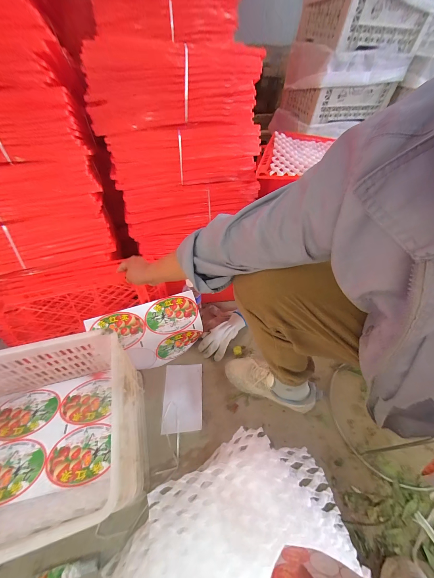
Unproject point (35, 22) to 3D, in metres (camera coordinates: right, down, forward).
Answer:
(-0.345, -0.506, 0.424)

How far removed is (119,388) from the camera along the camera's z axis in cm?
51.7

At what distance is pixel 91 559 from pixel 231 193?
3.226 feet

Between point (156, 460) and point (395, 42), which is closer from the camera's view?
point (156, 460)

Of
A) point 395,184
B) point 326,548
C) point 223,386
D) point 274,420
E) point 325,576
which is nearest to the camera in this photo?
point 395,184

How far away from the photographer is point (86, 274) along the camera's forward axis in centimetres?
67.0

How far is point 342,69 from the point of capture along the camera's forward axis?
0.926 metres

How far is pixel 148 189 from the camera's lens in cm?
65.3

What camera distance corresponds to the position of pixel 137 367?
734 mm

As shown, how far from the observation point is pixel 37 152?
1.744ft

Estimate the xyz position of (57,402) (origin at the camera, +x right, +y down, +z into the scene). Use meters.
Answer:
(-0.432, 0.306, 0.604)

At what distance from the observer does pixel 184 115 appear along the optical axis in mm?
588

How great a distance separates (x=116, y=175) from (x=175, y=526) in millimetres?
823

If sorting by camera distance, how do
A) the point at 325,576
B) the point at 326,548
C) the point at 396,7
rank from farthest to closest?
the point at 396,7, the point at 326,548, the point at 325,576

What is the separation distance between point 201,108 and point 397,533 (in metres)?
1.153

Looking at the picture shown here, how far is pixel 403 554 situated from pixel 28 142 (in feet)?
4.196

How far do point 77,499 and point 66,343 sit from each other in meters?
0.330

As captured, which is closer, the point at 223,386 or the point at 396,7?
the point at 223,386

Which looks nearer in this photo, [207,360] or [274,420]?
[274,420]

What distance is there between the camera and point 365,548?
515 millimetres

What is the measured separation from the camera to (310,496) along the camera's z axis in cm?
43.8

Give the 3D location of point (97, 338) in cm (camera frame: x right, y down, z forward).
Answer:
(-28.9, 12.0, 54.1)

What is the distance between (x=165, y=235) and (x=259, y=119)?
53.11 inches
